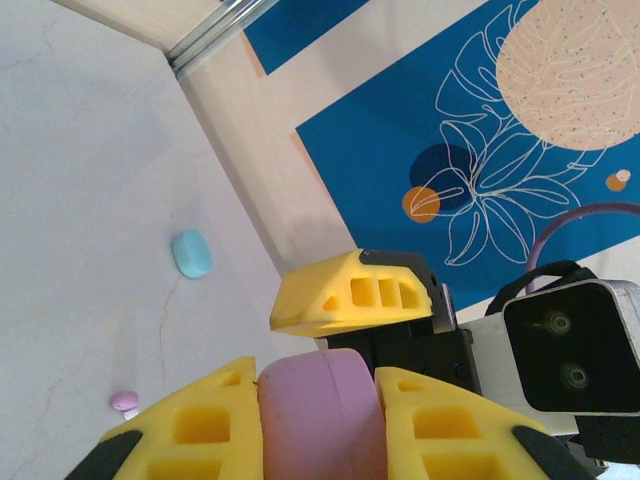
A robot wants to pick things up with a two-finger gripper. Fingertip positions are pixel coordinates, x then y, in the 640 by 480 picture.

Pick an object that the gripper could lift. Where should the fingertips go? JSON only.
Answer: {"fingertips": [[163, 228], [213, 279]]}

